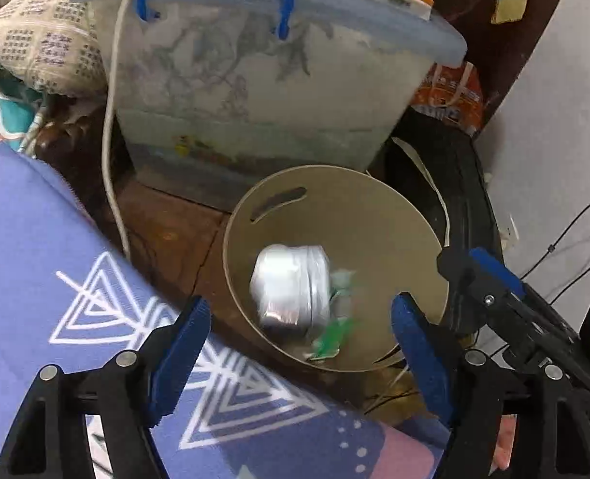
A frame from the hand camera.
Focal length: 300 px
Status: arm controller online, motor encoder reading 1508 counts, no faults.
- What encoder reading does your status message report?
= 1508 counts
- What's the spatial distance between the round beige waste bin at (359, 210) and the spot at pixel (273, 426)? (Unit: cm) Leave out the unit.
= 25.0
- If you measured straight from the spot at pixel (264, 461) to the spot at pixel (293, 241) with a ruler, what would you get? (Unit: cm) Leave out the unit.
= 25.8
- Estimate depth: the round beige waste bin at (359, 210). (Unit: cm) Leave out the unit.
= 33.7
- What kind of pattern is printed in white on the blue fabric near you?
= Triangles and lines
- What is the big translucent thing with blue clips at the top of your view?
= It is a plastic storage box.
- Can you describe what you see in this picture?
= Black and blue gripper fingers are in front of an open beige bin with a few items inside, beside a blue patterned fabric and a translucent storage box.
